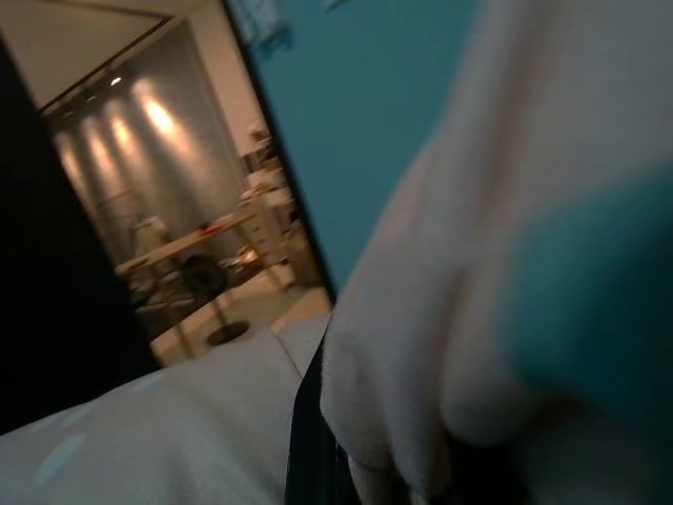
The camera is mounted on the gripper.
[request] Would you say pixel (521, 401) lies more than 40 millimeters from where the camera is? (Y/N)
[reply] Y
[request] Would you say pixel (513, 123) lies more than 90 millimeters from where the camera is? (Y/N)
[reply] N
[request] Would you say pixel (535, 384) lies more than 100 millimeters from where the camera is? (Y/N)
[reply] N
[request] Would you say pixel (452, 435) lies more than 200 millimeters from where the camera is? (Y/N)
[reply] N
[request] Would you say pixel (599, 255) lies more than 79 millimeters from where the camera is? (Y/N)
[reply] N
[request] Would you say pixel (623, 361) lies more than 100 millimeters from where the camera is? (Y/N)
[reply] N
